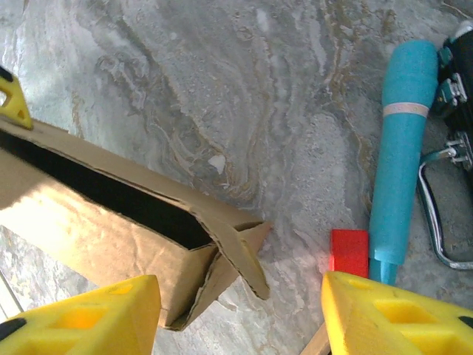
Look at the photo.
To drag the cardboard @ column 107, row 216 toward the middle of the image, which side of it do you hold, right or left?
right
Splitting the image down the middle, would the right piece hold less or more of the cardboard @ column 107, row 216 than the left piece?
less
Were the red block @ column 349, row 244 dragged directly away from the gripper, would it drift left or right in this view?
right
